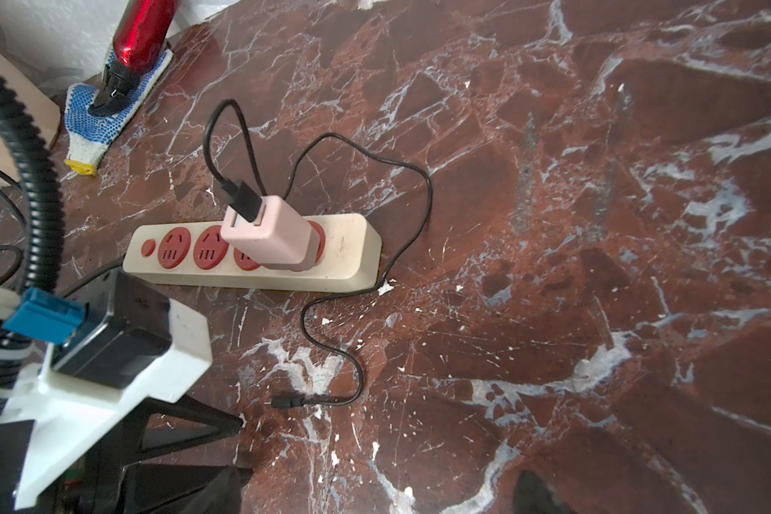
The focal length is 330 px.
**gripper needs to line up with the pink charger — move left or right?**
left

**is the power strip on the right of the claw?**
No.

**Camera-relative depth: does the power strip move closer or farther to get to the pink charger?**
closer

